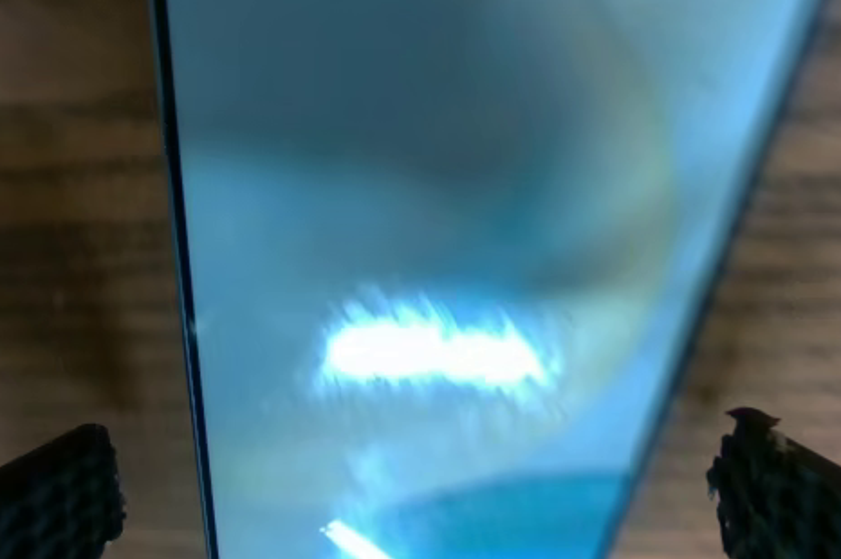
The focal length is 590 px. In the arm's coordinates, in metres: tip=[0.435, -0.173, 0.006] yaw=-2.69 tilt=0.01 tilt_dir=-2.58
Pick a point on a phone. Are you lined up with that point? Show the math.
Phone: pixel (473, 98)
Where the gripper would land: (394, 429)
Offset right in the picture ≈ 0.010 m
Offset up in the picture ≈ 0.056 m
Picture right, in the arm's axes = (cos(yaw), sin(yaw)) = (cos(-2.69), sin(-2.69)) = (-0.900, -0.436)
Picture up, in the arm's axes = (-sin(yaw), cos(yaw)) = (0.436, -0.900)
Move = offset right × picture right + offset up × picture up = 0.010 × (-0.900, -0.436) + 0.056 × (0.436, -0.900) = (0.015, -0.055) m
New position = tip + move = (0.435, -0.173) + (0.015, -0.055) = (0.450, -0.228) m
Distance to move = √(0.015² + (-0.055)²) = 0.057 m
Lined up (within 0.02 m)? 0.057 ≥ 0.02, so no
